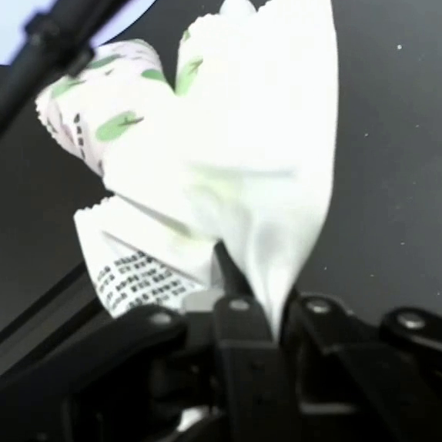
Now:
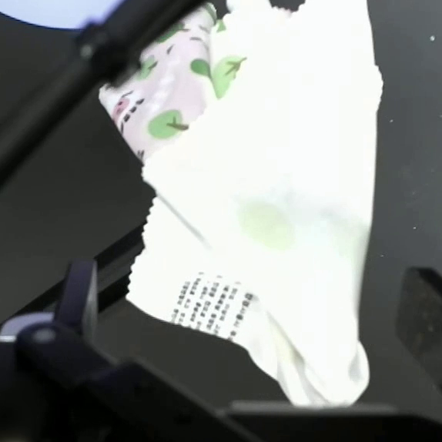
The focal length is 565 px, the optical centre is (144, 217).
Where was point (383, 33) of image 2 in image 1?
[348, 46]
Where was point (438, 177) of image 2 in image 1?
[421, 189]
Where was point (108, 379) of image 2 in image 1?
on the gripper
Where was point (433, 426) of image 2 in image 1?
on the gripper
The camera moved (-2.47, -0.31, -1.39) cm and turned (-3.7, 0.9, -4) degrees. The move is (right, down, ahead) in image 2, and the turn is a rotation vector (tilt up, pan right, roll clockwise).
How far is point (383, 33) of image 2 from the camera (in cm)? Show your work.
Match in image 1: (348, 46)
Lens distortion: small
With the camera's turn undone = (348, 46) rotated by (3.7, -0.9, 4) degrees = (355, 21)
Parallax in x = 355 - 383 = -28 px
Pixels from centre = 355 - 144 = 211 px
Depth = (focal length * move right - pixels from centre * move ahead) / parallax = (565 * (-2.47) - 211 * (-1.39)) / (-28) = (-1395.55 - (-293.29)) / (-28) = -1102.26 / (-28) = 39.4 cm
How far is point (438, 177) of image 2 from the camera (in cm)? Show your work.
Match in image 1: (421, 189)
Lens distortion: small
With the camera's turn undone = (421, 189) rotated by (3.7, -0.9, 4) degrees = (414, 172)
Parallax in x = 414 - 438 = -24 px
Pixels from centre = 414 - 144 = 270 px
Depth = (focal length * move right - pixels from centre * move ahead) / parallax = (565 * (-2.47) - 270 * (-1.39)) / (-24) = (-1395.55 - (-375.3)) / (-24) = -1020.25 / (-24) = 42.5 cm
